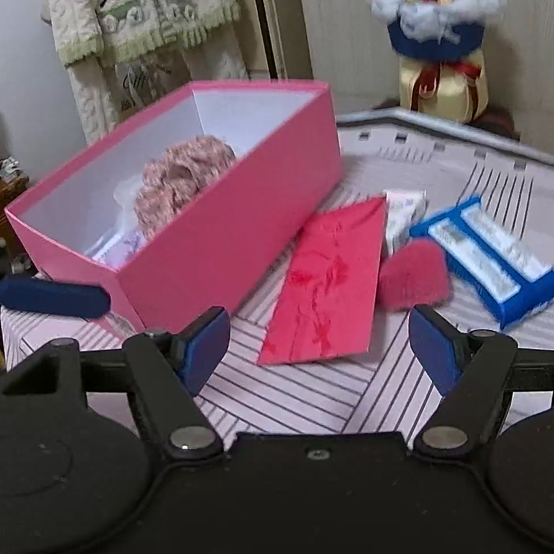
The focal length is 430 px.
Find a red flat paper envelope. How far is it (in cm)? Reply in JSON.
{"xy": [325, 285], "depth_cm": 33.2}
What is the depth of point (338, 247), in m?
0.364
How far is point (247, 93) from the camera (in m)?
0.474
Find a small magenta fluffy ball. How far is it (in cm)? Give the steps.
Position in the image: (413, 273)
Edge pixels: (378, 279), (447, 269)
Apparent size = √((447 − 378)² + (279 − 269)²) = 70 px
True size ≈ 5.3 cm
Distance = focal length × true size ÷ apparent size = 430 × 5.3 ÷ 70 = 32.6 cm
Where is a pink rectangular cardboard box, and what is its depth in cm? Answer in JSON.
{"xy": [227, 222], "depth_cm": 31.5}
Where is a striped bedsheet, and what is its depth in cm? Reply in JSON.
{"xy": [433, 187], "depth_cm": 44.8}
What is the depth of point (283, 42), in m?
1.289
